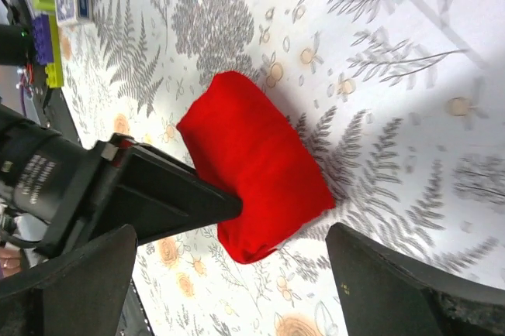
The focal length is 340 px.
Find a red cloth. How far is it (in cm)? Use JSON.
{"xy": [251, 158], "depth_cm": 21.3}
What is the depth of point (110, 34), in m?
0.36
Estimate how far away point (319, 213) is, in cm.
20.2
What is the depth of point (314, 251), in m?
0.23
